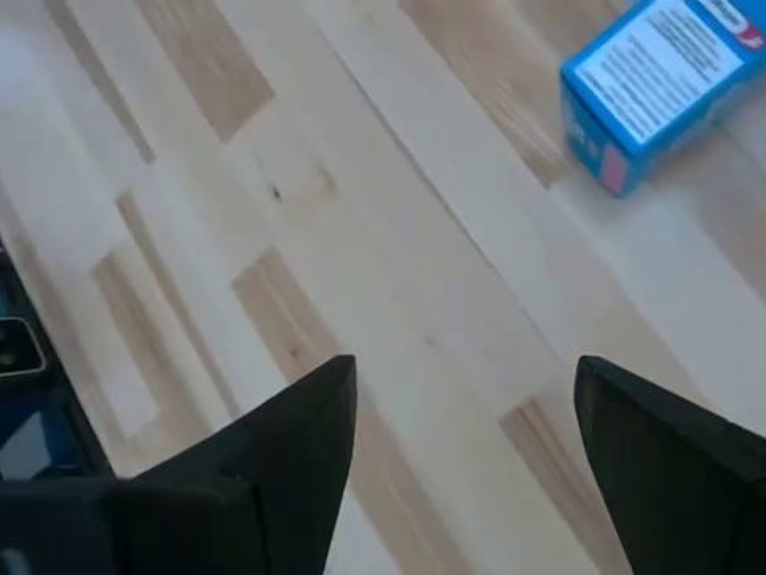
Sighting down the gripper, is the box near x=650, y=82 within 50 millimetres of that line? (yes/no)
No.
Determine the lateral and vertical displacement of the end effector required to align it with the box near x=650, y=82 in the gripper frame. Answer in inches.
right 2.7, up 2.4
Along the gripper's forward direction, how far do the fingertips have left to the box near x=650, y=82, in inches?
3.8
